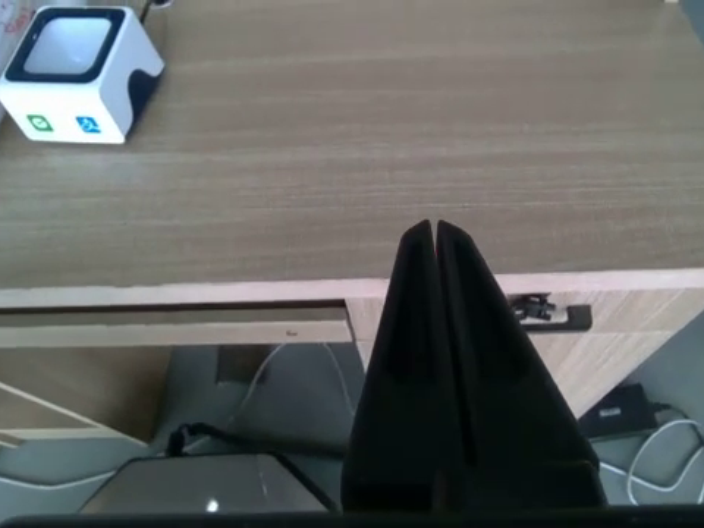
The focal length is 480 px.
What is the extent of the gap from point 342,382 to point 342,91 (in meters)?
0.70

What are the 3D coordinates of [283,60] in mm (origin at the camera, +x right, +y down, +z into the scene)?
(-70, -213, 504)

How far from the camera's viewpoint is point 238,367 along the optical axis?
1068 mm

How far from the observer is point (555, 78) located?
0.46 meters

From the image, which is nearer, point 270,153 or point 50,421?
point 270,153

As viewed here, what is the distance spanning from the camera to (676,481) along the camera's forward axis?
0.92m

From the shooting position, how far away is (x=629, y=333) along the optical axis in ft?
1.59

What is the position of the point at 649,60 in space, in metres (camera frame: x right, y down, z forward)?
(0.306, -0.210, 0.461)

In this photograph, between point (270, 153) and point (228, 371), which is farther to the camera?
point (228, 371)

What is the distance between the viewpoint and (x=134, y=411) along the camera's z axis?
38.98 inches

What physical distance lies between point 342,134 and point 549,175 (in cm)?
18.8

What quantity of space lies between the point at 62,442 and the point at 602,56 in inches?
47.08

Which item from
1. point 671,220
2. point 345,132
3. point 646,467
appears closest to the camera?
point 671,220

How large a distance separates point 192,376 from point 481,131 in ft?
2.88

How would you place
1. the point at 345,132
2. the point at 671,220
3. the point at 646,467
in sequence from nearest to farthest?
1. the point at 671,220
2. the point at 345,132
3. the point at 646,467

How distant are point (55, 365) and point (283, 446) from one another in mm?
435

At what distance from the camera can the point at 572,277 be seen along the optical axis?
360 mm

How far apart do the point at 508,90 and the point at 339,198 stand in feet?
0.68

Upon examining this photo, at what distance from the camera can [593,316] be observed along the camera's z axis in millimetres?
450

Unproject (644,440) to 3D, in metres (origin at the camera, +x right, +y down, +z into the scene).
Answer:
(0.629, 0.381, 0.967)

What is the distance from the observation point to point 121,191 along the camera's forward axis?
1.390 feet

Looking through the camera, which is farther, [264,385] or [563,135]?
[264,385]

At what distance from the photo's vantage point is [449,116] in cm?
44.0
